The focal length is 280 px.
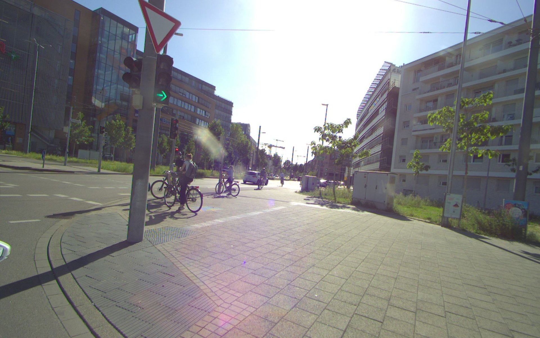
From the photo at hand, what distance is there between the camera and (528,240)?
9009mm

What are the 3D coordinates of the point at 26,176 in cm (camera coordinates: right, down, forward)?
(-1119, -1, 1268)

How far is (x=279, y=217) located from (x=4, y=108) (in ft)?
154

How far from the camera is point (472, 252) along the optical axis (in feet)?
21.4

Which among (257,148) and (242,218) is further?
(257,148)

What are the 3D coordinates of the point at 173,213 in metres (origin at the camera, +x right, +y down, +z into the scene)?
(-2.82, 1.02, 8.00)

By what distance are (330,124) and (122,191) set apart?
1462 cm

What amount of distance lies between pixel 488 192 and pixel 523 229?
3056 centimetres

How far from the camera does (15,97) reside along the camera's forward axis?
145 feet

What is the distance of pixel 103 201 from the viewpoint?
8994mm

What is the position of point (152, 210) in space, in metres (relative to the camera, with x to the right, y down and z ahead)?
(-3.45, 0.94, 8.04)

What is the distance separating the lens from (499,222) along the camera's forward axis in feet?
31.8

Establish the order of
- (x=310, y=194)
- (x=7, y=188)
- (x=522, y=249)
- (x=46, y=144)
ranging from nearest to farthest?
1. (x=522, y=249)
2. (x=7, y=188)
3. (x=310, y=194)
4. (x=46, y=144)

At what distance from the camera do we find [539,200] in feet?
95.6

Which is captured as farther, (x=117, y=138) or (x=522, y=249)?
(x=117, y=138)

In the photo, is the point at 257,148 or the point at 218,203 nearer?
the point at 218,203

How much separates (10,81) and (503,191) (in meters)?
70.8

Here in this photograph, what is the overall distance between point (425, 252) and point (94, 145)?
67.0 m

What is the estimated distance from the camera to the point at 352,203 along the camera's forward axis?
16120 mm

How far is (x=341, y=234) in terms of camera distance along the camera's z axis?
7192 millimetres

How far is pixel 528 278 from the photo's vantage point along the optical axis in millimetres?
4966

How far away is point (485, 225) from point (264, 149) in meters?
47.5

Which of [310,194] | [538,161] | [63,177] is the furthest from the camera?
[538,161]
